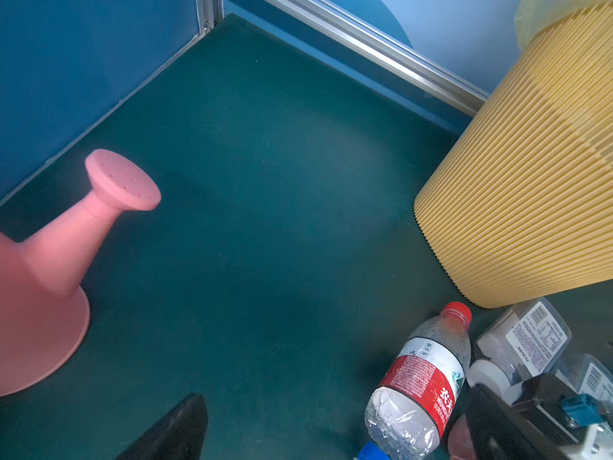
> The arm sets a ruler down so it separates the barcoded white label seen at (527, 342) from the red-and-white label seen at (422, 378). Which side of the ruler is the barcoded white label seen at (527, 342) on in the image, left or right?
right
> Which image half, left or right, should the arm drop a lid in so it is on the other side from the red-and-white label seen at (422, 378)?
left
